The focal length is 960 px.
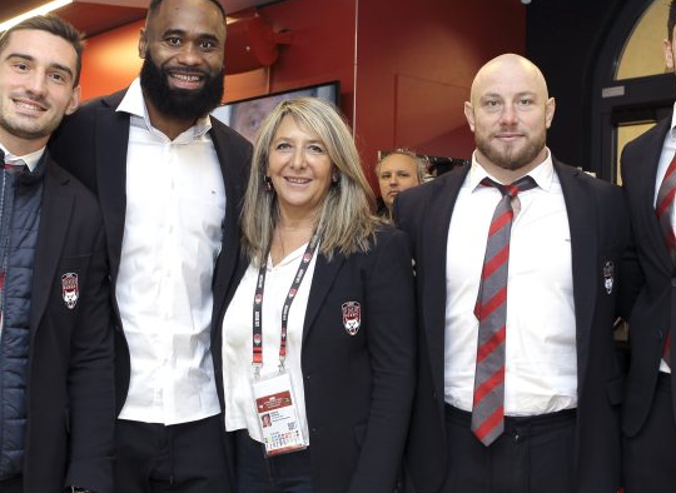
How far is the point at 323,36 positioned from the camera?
645cm

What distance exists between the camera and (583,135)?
6.77m

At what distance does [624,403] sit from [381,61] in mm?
4336

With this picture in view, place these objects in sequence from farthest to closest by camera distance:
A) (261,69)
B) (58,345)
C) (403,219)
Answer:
(261,69), (403,219), (58,345)

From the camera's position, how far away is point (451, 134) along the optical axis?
683cm

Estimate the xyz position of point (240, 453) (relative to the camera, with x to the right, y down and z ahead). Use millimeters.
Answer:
(-240, 513, 2367)

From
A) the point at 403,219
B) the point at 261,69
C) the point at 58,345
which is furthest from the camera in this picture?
the point at 261,69

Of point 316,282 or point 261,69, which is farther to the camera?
point 261,69

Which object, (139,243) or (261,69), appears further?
(261,69)

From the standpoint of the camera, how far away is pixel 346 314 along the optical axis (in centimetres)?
225

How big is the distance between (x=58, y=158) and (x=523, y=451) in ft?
4.53

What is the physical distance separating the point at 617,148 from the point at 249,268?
4.81 meters

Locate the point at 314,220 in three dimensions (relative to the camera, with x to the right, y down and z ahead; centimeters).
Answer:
(-6, -6, 238)

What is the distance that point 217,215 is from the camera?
8.19 ft

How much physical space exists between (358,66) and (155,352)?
4.19m

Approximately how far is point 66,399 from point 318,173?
0.79 m

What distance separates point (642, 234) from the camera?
7.86 ft

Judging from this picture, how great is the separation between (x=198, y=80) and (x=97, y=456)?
99cm

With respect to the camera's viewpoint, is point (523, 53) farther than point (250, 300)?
Yes

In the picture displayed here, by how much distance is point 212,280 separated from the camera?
2467mm

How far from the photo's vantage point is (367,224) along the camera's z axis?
92.5 inches

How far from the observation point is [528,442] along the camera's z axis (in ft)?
7.31

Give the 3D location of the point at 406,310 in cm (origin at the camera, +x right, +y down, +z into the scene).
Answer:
(16, 15, 228)
